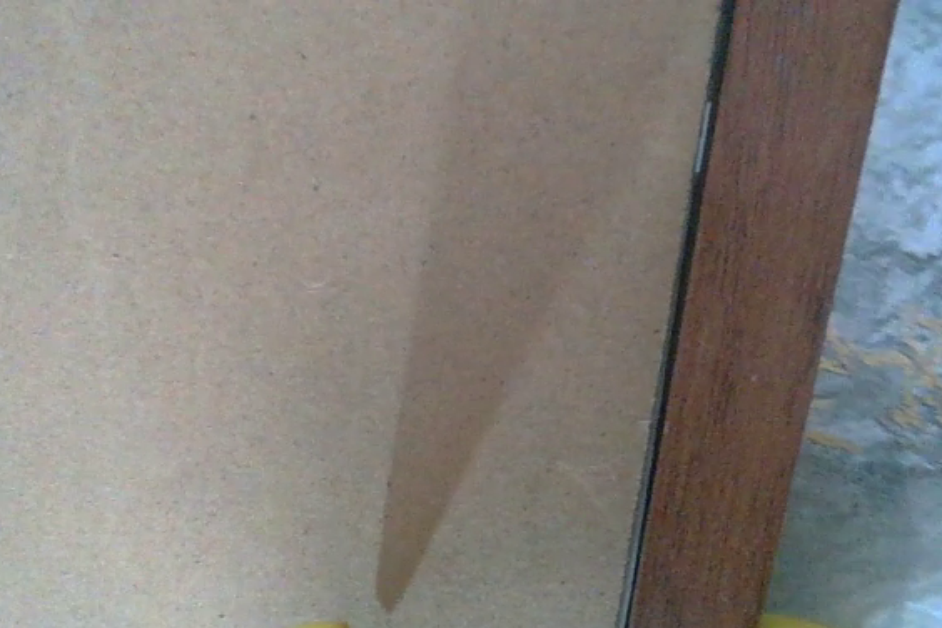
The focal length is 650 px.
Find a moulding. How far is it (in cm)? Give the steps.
Location: (765, 333)
Opposite edges: (662, 382), (808, 414)
Size in the image = √((808 − 662)² + (414 − 382)²) = 149 px
True size ≈ 1.7 cm
Depth = focal length × true size ÷ size in the image = 650 × 1.7 ÷ 149 = 7.4 cm
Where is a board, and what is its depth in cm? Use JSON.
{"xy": [248, 253], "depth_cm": 9.5}
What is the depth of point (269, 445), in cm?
10.1
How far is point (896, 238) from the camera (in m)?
0.08
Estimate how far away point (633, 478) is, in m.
0.09
